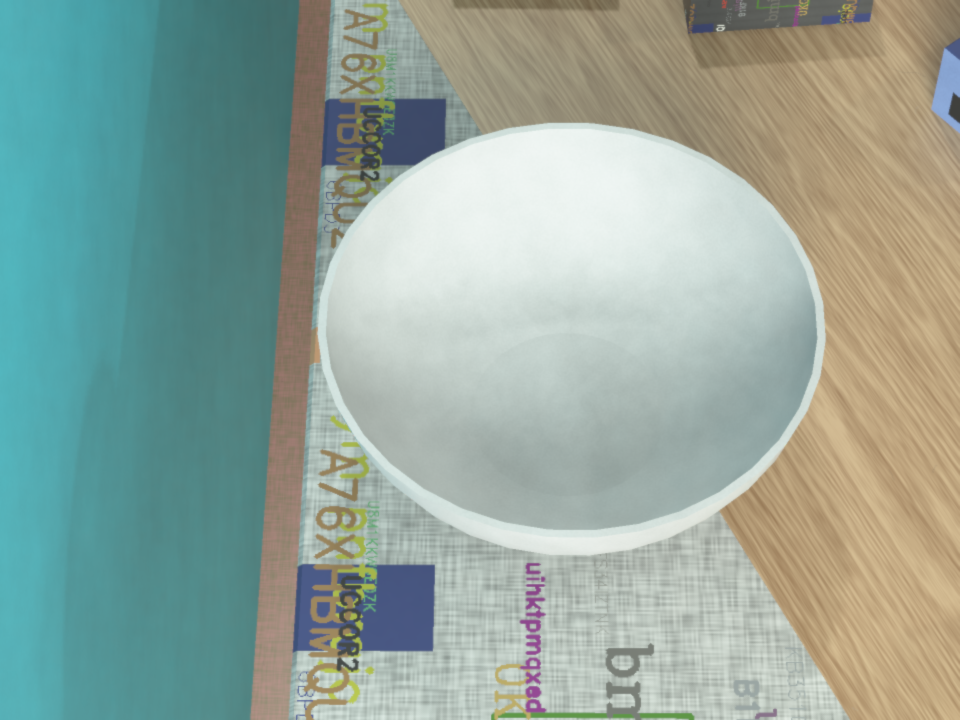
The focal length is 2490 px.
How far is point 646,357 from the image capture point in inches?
38.70

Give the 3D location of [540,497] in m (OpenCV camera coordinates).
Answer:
(0.023, 0.052, 0.947)

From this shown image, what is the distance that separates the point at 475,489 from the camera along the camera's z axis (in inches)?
37.26

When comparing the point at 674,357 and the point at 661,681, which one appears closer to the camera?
the point at 661,681

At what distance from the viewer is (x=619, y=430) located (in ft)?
3.165

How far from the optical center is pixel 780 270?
0.947m

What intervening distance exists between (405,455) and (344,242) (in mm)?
83

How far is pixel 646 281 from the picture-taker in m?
0.989

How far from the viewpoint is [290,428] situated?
173.1 centimetres

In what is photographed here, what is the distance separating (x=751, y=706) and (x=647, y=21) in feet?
1.090

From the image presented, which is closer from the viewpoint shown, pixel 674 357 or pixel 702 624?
pixel 702 624

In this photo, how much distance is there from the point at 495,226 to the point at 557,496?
0.114m

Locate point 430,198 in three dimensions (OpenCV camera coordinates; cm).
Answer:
(-1.9, -6.3, 96.8)

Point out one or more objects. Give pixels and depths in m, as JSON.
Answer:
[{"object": "bowl", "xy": [571, 336], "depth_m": 0.990}]

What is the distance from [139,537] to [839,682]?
1.192ft

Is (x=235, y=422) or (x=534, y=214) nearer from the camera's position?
(x=534, y=214)

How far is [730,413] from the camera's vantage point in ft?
3.131

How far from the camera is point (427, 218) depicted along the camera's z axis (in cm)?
97.1
